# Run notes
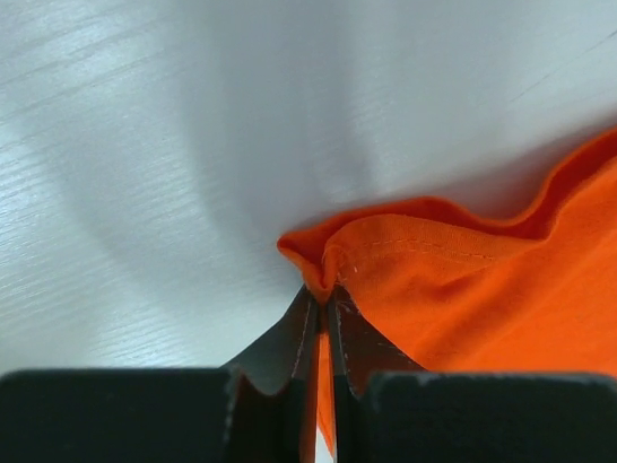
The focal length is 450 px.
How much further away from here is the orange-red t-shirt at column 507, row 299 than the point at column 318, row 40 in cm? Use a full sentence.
Measured from the camera, the orange-red t-shirt at column 507, row 299 sits behind the point at column 318, row 40 by 6.0 cm.
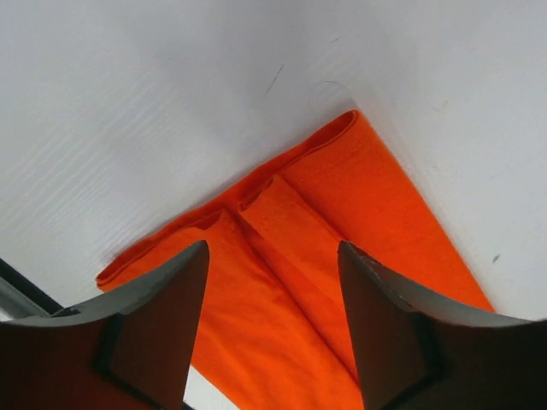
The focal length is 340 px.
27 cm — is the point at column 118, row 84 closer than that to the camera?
Yes
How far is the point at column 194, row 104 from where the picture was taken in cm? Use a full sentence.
The photo places the point at column 194, row 104 at a depth of 17.7 cm.
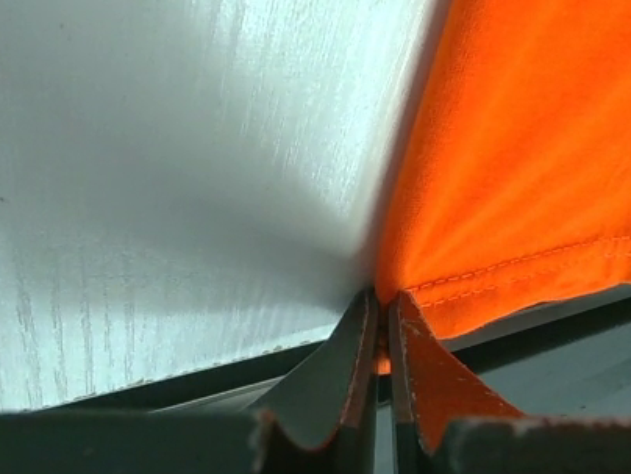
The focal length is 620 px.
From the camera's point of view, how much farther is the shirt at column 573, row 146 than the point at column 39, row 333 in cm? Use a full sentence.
Behind the point at column 39, row 333, at a greater camera distance, sits the shirt at column 573, row 146, by 3.2 cm.
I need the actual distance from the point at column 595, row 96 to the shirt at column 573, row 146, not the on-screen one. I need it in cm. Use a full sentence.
The point at column 595, row 96 and the shirt at column 573, row 146 are 1.3 cm apart.
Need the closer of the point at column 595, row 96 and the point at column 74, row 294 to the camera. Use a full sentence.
In the depth comparison of the point at column 595, row 96 and the point at column 74, row 294, the closer one is the point at column 74, row 294.
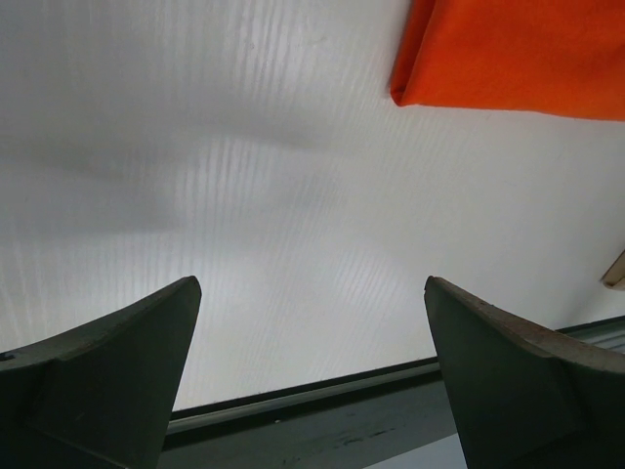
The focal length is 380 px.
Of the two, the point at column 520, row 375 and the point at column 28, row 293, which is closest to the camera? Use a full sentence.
When the point at column 520, row 375 and the point at column 28, row 293 are compared by distance to the camera, the closer is the point at column 520, row 375.
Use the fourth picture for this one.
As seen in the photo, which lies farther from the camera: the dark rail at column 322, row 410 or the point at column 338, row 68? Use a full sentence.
For the dark rail at column 322, row 410 versus the point at column 338, row 68, the deeper object is the dark rail at column 322, row 410.
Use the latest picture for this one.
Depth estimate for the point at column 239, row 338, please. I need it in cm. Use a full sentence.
The estimated depth of the point at column 239, row 338 from the camera is 22.0 cm.
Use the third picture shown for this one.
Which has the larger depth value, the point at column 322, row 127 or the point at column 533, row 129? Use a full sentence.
Of the point at column 322, row 127 and the point at column 533, row 129, the camera is farther from the point at column 533, row 129.
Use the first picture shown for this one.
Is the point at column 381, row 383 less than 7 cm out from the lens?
Yes
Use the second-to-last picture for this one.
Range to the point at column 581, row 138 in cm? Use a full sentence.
In camera coordinates, the point at column 581, row 138 has a depth of 14.1 cm.
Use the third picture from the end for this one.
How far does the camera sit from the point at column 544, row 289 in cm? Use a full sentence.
Relative to the camera, the point at column 544, row 289 sits at a depth of 22.5 cm.
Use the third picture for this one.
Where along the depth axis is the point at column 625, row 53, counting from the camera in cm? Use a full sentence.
The z-distance from the camera to the point at column 625, row 53 is 13.1 cm.
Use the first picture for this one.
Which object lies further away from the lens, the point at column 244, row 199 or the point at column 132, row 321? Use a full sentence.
Comparing the point at column 132, row 321 and the point at column 244, row 199, the more distant object is the point at column 132, row 321.
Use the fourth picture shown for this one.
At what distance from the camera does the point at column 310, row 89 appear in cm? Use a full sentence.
Seen from the camera, the point at column 310, row 89 lies at a depth of 15.4 cm.
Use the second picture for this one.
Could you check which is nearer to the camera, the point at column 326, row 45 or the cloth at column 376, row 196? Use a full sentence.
Checking the point at column 326, row 45 against the cloth at column 376, row 196, the one with less depth is the point at column 326, row 45.
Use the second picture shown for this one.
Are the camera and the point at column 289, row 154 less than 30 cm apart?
Yes
